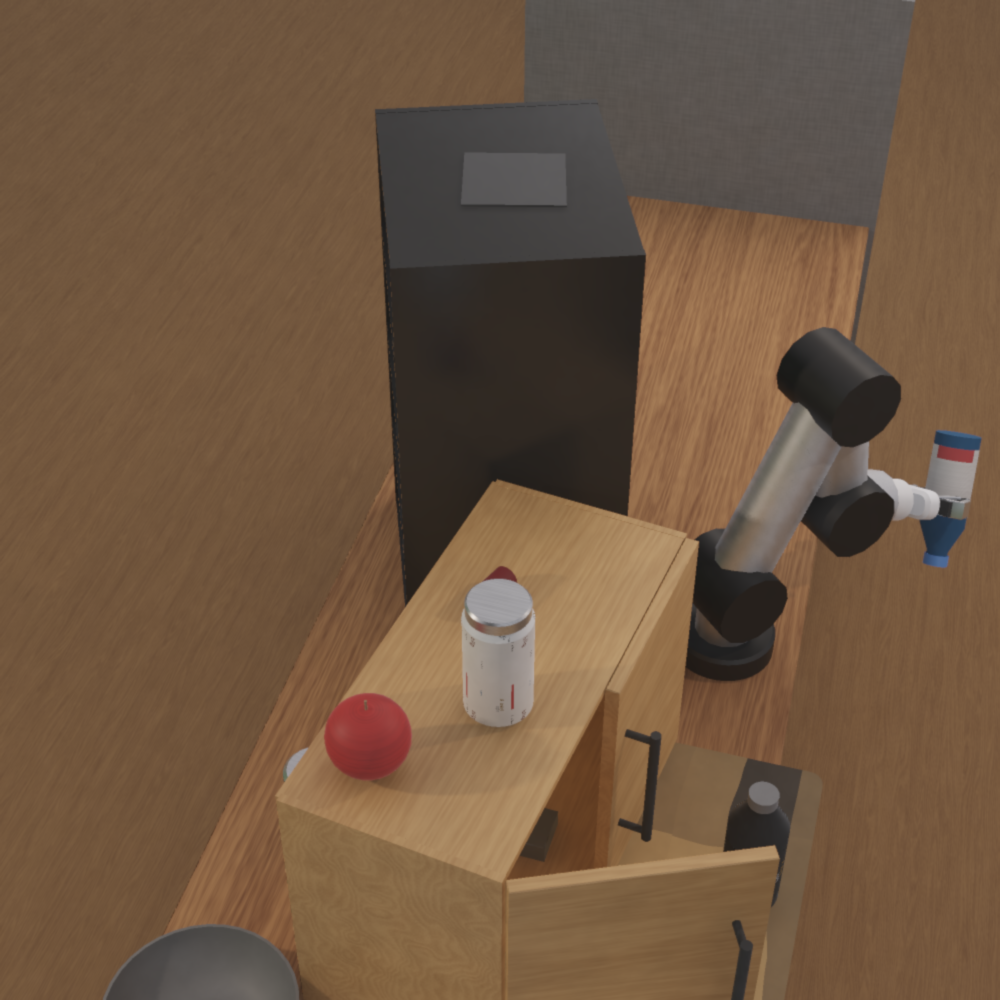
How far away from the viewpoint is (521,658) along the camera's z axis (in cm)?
140.8

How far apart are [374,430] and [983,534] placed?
120.7cm

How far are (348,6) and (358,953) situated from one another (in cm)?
386.1

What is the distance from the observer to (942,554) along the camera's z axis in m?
2.01

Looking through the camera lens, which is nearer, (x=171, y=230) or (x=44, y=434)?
(x=44, y=434)

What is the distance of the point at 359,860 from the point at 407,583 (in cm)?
48.1

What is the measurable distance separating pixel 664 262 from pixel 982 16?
105.91 inches

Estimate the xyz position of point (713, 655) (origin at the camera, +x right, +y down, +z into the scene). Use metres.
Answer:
(0.250, 0.182, 1.905)

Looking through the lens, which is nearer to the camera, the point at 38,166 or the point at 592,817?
the point at 592,817

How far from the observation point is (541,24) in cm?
261.7

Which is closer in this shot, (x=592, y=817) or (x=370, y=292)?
(x=592, y=817)

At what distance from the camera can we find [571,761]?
1.82 metres

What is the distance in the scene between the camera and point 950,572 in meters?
2.98

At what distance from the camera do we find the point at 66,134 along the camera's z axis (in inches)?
167.10

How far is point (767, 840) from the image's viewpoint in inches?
63.03

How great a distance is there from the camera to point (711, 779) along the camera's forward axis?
1808mm

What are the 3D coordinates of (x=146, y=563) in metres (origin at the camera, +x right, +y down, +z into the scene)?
(-0.652, 0.117, 2.998)
